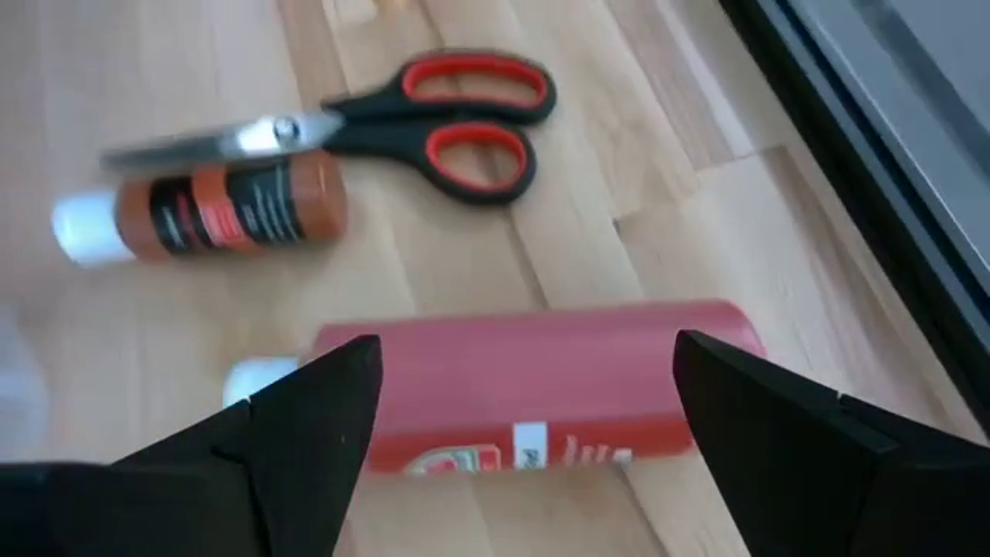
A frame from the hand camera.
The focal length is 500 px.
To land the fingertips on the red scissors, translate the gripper 0.05m left, 0.04m up and 0.13m forward.
